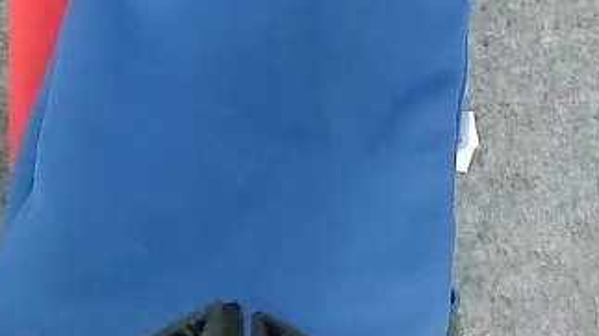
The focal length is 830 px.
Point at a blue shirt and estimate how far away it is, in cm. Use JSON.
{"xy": [245, 103], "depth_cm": 27.3}
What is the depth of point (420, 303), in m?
0.266
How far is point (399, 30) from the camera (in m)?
0.283
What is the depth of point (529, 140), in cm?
37.5
